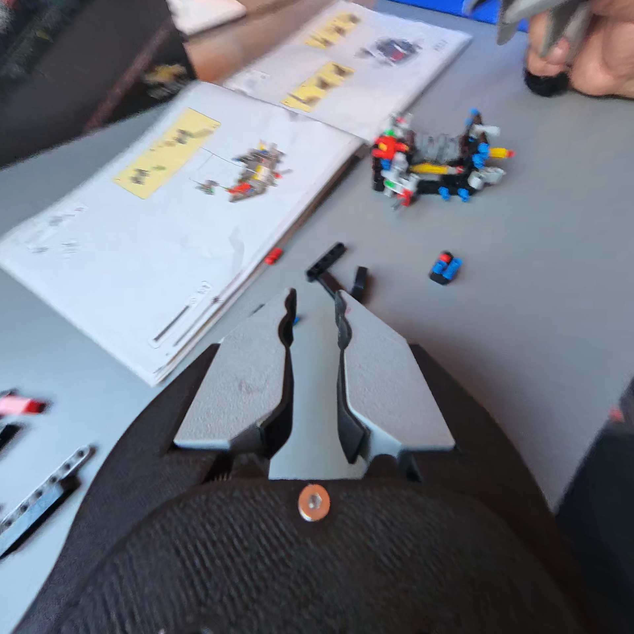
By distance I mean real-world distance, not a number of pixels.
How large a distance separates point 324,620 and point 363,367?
0.184 ft

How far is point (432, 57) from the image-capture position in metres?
0.316

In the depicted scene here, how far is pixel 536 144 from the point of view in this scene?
251 mm

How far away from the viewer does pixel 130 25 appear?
0.247 metres

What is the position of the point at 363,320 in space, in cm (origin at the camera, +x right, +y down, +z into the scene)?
(1.9, 0.1, 10.7)

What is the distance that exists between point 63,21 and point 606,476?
2.052 ft

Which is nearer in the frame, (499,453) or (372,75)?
(499,453)

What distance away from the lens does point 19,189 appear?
24.7 centimetres

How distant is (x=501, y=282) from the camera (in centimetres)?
19.1

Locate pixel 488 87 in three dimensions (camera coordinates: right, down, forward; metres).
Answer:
(0.189, -0.253, 0.293)

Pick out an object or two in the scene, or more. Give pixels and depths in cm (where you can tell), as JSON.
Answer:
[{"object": "partly built Lego model", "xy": [436, 164], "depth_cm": 22.8}, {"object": "grey table", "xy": [514, 308], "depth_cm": 18.3}, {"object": "red pin", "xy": [445, 258], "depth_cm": 18.5}, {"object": "open instruction booklet", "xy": [171, 223], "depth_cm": 21.9}, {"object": "blue pin", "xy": [296, 320]}]

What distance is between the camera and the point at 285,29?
36.9 centimetres

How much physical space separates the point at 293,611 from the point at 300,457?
0.382 feet

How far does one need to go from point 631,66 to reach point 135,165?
463mm

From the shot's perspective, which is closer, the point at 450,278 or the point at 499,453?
the point at 499,453

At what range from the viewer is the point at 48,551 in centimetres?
13.3

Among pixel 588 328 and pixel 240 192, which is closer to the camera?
pixel 588 328

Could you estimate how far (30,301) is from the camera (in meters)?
0.195
